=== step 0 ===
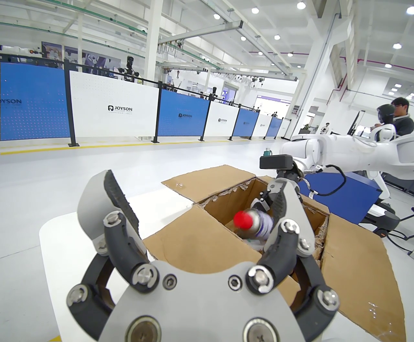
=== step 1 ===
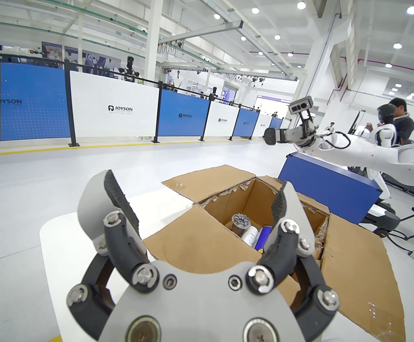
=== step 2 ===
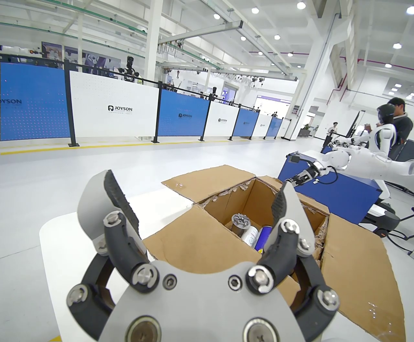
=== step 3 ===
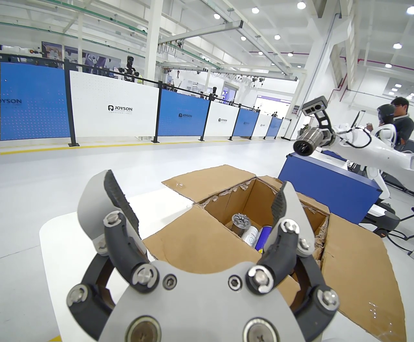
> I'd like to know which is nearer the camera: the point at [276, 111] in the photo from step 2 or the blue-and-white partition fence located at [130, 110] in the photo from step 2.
The closer one is the blue-and-white partition fence located at [130, 110] in the photo from step 2.
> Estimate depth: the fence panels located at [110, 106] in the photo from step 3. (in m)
Estimated at 2.43 metres.
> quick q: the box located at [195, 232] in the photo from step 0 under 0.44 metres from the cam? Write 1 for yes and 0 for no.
1
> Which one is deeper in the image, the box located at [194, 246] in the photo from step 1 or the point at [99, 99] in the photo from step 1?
It would be the point at [99, 99] in the photo from step 1.
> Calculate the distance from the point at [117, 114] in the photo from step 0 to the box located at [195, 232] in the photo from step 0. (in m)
About 2.91 metres apart.
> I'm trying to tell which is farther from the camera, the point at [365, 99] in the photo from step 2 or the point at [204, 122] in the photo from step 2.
The point at [365, 99] in the photo from step 2 is the farther one.
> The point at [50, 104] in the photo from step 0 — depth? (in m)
Close to 1.91 metres.
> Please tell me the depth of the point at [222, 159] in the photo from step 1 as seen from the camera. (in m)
It's 3.36 metres away.
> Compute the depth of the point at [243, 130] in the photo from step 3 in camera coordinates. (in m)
Around 5.51 metres.
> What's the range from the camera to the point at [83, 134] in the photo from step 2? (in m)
I'd estimate 2.35 metres.
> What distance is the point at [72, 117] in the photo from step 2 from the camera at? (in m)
Roughly 2.15 metres from the viewpoint.
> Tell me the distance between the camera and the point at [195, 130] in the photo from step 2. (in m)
3.98 metres from the camera.
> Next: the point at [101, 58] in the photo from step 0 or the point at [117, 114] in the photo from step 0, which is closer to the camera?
I'd say the point at [117, 114] in the photo from step 0.
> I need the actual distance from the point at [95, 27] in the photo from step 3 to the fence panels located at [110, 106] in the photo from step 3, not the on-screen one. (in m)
approx 7.49 metres
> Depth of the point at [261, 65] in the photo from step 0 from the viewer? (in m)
Somewhere near 8.15 metres.
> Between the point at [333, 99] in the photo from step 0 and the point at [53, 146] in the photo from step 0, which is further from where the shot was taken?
The point at [333, 99] in the photo from step 0 is more distant.
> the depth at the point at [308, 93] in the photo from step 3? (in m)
6.68 metres from the camera.
